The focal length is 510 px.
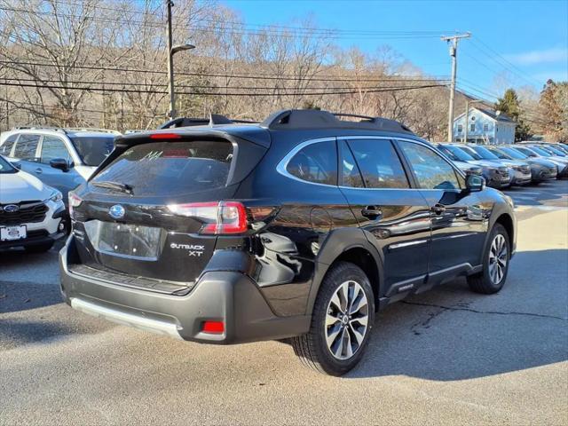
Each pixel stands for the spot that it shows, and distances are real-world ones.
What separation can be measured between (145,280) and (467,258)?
11.1 feet

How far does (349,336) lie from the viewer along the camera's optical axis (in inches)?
145

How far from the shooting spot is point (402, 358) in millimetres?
3998

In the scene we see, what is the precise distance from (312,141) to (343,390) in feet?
5.78

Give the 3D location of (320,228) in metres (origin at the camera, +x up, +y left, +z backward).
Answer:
(-0.10, -0.25, -3.40)

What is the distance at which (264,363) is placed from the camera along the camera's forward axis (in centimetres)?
386

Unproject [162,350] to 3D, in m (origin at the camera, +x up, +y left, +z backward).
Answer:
(-1.09, 0.96, -4.05)

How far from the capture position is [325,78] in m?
57.5

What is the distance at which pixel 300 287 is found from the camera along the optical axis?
324 centimetres

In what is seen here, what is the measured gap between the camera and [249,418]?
306 cm

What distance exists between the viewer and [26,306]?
500 centimetres

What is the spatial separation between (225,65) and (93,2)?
1341 cm

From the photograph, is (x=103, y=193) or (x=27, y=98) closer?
(x=103, y=193)

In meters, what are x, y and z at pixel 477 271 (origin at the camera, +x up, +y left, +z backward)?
(-0.62, -2.08, -5.45)

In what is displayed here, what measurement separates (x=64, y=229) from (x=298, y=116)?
15.1ft

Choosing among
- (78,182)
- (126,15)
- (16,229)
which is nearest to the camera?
(16,229)

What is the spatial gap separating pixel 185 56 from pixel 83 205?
135 feet

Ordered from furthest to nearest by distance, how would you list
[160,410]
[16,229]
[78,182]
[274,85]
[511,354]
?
[274,85]
[78,182]
[16,229]
[511,354]
[160,410]

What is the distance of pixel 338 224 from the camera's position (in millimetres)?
3555

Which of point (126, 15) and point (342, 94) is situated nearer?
point (126, 15)

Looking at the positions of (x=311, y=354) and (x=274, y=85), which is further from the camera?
(x=274, y=85)

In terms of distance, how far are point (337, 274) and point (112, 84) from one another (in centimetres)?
4140

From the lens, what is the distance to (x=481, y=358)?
4.00 metres
